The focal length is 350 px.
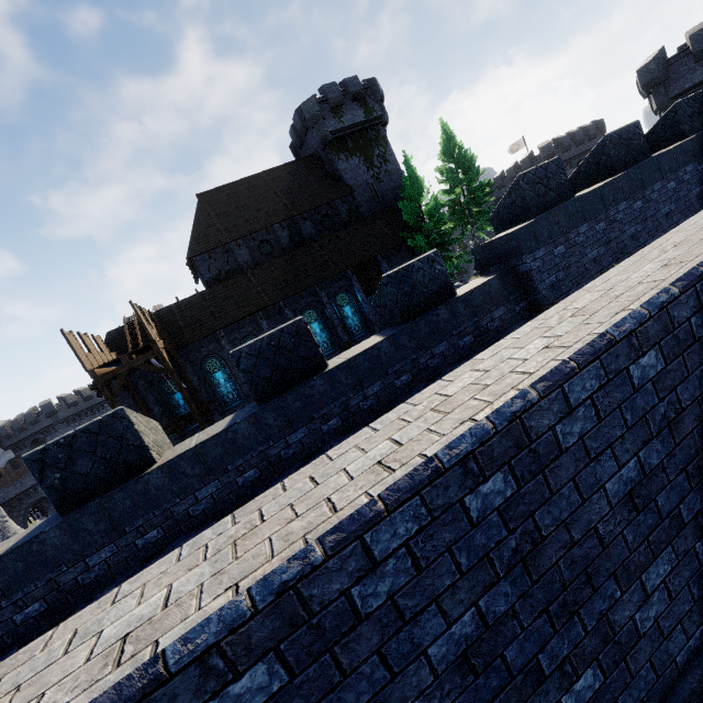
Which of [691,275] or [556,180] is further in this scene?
[556,180]

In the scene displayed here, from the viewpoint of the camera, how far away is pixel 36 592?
4535 mm

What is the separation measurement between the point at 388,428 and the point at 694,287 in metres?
2.51

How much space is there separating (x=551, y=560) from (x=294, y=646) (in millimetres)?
1572

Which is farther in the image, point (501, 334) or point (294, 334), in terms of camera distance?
point (501, 334)

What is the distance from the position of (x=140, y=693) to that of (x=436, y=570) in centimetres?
140

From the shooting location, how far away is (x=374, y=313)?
24.7 ft

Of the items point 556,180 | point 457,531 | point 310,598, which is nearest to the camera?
point 310,598

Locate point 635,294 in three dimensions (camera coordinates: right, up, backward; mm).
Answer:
(2187, 436, -2707)

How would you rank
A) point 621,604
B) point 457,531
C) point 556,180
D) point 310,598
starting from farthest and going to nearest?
1. point 556,180
2. point 621,604
3. point 457,531
4. point 310,598

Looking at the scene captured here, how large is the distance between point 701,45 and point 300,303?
1310 inches

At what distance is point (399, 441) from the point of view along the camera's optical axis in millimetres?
2271

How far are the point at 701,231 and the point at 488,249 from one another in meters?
4.22

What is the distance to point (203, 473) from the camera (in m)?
5.18

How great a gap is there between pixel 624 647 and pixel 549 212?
697 cm

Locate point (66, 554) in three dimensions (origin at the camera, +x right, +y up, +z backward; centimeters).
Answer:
(-376, -267, -463)

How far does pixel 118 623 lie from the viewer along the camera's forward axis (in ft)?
6.01

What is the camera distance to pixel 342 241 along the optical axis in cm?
2930

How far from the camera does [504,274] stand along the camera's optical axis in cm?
702

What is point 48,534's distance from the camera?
457 centimetres

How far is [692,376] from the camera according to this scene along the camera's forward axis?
2.60 m

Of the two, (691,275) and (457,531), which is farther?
(691,275)

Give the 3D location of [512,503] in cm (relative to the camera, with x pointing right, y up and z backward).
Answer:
(94, -89, -204)
